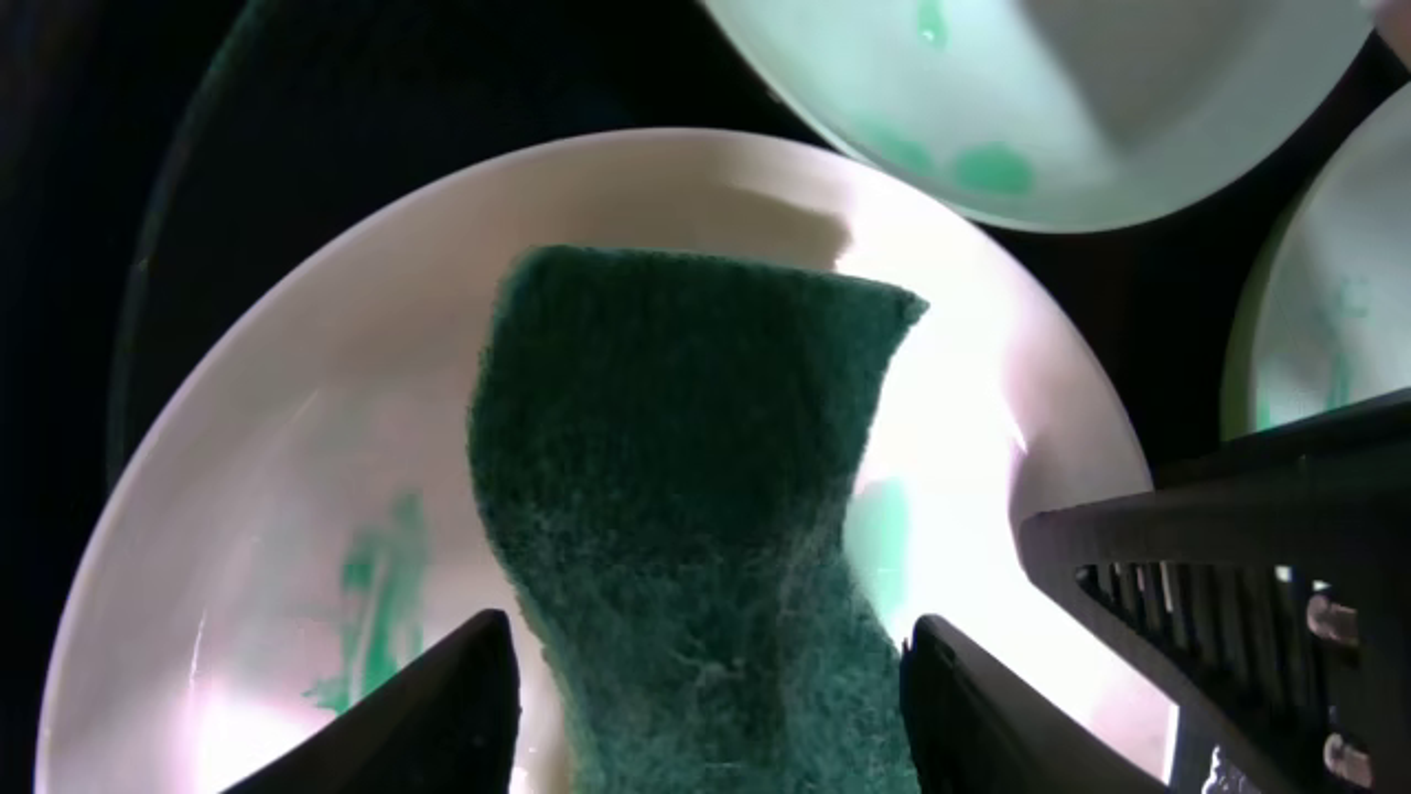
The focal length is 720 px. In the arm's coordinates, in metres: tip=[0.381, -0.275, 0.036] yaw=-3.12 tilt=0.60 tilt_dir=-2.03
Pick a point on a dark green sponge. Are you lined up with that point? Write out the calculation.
Dark green sponge: at (684, 508)
Where the gripper would land if lowered vertically: (699, 647)
Offset right in the image ≈ -0.003 m
Offset up in the image ≈ 0.018 m
Image right, in the arm's axes = (cos(yaw), sin(yaw)) = (cos(-3.12), sin(-3.12)) = (-1.000, -0.022)
Image up, in the arm's axes = (-sin(yaw), cos(yaw)) = (0.022, -1.000)
Move = offset right × image right + offset up × image up = -0.003 × (-1.000, -0.022) + 0.018 × (0.022, -1.000) = (0.003, -0.018) m
Goal = tip + move = (0.381, -0.275) + (0.003, -0.018) = (0.384, -0.293) m
Length of the move = √(0.003² + (-0.018)²) = 0.018 m
Lined up (within 0.02 m)? 0.018 < 0.02, so yes
